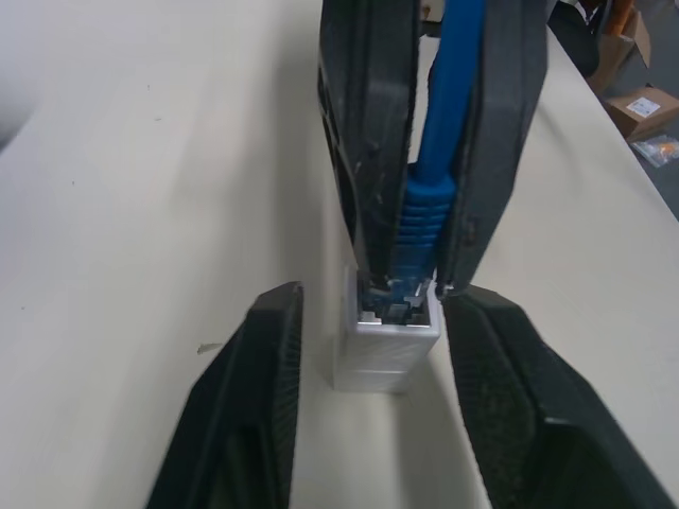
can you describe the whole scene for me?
two dark jaws come down from the top, holding a blue cable with its plug at the opening of a small pale block on a white tabletop. two more dark fingers reach in from the bottom, one on each side of the block. past the table's edge at the top right, there are cardboard boxes and a clear plastic bag on a grey floor.
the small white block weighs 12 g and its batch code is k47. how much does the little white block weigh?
12 g
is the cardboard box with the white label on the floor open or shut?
it looks shut
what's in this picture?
a gripper holds a blue cable by its plug, right at a small white block on a white table.
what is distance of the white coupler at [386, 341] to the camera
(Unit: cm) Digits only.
8.9
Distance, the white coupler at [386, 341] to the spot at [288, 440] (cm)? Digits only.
2.8
